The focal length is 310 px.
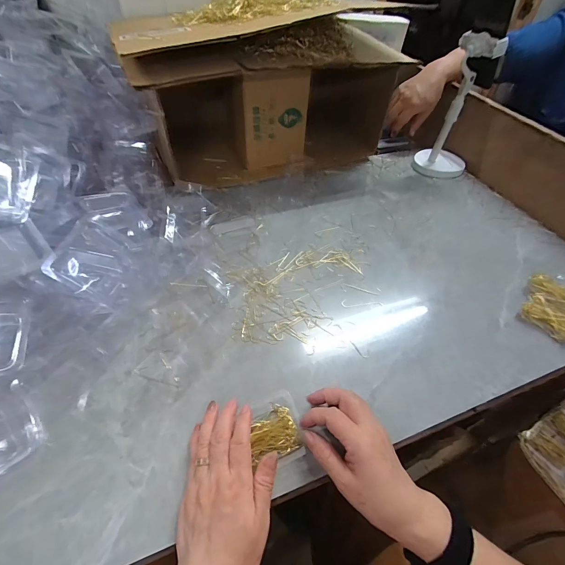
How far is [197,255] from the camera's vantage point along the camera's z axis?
0.523 meters

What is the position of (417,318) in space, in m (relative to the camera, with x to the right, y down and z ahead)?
(0.205, 0.055, 0.476)

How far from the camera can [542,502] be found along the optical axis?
42.9 centimetres

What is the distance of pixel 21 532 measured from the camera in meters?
0.289

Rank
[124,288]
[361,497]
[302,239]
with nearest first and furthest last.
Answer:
1. [361,497]
2. [124,288]
3. [302,239]

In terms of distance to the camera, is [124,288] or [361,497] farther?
[124,288]

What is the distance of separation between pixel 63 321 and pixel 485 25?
910 mm

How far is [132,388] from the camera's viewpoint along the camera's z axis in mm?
383

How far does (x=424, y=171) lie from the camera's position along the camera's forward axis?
793 mm

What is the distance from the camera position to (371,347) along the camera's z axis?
17.15 inches

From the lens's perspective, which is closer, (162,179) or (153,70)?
(153,70)

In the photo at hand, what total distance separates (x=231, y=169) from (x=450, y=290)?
1.756ft

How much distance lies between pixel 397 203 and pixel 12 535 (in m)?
0.772

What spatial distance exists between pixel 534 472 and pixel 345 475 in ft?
1.059

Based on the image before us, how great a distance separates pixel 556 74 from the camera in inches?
39.48

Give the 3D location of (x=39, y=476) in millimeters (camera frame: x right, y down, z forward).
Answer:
(-250, 199, 317)

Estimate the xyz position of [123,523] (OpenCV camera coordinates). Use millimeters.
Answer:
(-153, 232, 296)

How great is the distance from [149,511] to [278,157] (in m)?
0.699

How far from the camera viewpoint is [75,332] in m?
0.418

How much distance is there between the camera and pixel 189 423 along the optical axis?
35.8 centimetres

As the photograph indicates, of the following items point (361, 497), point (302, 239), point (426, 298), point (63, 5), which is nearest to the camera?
point (361, 497)

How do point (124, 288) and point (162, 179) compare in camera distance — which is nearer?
point (124, 288)

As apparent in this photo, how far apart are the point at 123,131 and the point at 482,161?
863 millimetres
